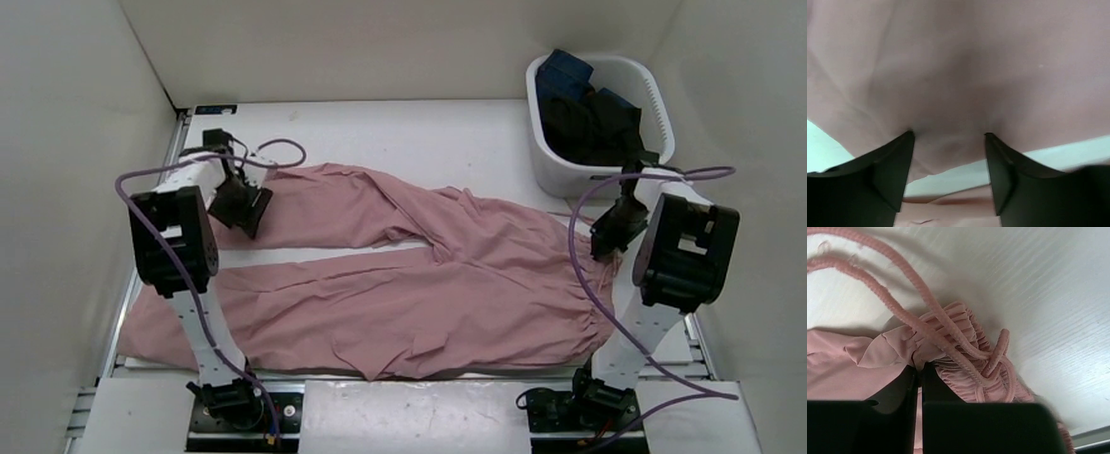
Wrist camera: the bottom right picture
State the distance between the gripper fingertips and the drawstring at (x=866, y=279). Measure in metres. Around 0.065 metres to the drawstring at (x=866, y=279).
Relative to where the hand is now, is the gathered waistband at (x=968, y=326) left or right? Should be right.
